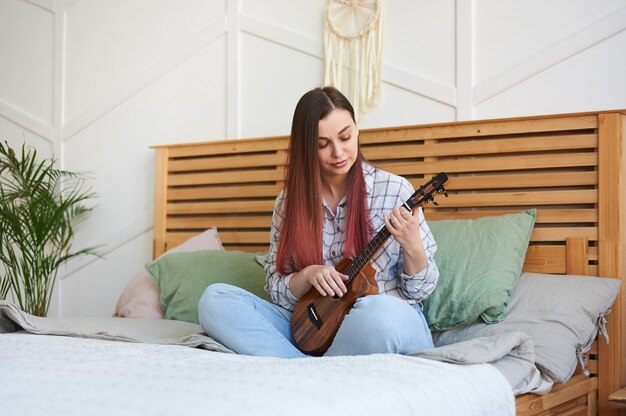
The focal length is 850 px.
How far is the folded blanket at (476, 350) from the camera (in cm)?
210.0
